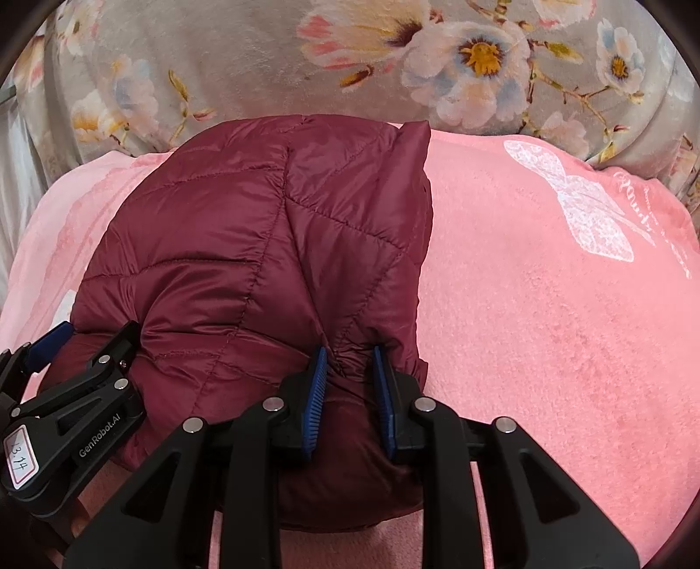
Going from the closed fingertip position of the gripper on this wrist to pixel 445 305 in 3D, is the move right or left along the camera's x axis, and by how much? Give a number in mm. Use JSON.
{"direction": "right", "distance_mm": 60}

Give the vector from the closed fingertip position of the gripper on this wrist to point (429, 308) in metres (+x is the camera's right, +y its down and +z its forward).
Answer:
(0.049, -0.021, 0.033)

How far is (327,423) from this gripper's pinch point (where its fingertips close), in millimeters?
41

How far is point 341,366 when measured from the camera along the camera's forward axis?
0.374 feet

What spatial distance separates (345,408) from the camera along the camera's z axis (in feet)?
0.327

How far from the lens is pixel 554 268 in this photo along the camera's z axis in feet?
0.563

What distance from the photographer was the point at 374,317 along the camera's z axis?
0.113 meters

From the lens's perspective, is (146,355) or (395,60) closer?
(146,355)

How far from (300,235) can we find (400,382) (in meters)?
0.075

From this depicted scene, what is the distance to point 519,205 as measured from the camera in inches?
8.85

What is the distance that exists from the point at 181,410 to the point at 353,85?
0.425 metres

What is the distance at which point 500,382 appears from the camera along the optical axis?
120 mm

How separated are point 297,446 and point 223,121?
0.484 m

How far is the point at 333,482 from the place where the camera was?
0.250 feet

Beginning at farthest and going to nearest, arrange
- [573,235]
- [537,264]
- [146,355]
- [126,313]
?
[573,235] → [537,264] → [126,313] → [146,355]

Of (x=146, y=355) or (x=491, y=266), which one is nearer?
(x=146, y=355)

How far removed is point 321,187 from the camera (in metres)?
0.126

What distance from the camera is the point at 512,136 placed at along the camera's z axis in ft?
1.149

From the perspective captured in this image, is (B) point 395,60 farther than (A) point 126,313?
Yes

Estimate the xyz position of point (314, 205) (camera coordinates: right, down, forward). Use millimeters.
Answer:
(-16, -36, 121)

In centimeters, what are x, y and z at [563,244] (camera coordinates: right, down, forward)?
(19.8, -3.7, 18.9)

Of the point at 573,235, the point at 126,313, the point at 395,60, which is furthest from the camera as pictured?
the point at 395,60

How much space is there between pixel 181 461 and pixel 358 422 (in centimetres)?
6.7

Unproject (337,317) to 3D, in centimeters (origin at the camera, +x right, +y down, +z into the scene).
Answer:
(-0.5, 1.5, 11.6)

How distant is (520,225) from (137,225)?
0.302 metres

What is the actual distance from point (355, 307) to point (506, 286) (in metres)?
0.120

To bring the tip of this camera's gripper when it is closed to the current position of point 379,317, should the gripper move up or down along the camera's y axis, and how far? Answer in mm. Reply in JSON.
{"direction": "up", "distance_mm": 22}
